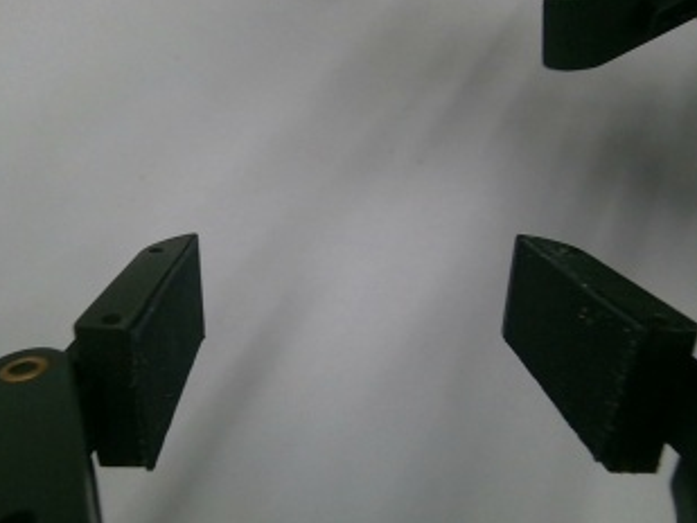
Compare the depth of the spot at 222,330 and the spot at 625,154. Which is farther?
Answer: spot at 625,154
Now find how far the spot at 589,501 is from the spot at 673,176. I need it in cm.
Answer: 17.5
What's the camera's distance to the spot at 673,176 in cm?
Answer: 26.1
Can you measure the spot at 222,330 to the spot at 3,57 in cm?
Answer: 13.4
Guess how far the spot at 3,57 is from the lens. I need it in cm.
Answer: 17.2
What's the distance to the spot at 596,213 from the camera position in cm?
Answer: 23.2
I'm checking: the spot at 612,228 further than 10 cm from the camera? Return a boolean.
Answer: true
What is the depth value of the spot at 589,501 in cm?
Answer: 16.9
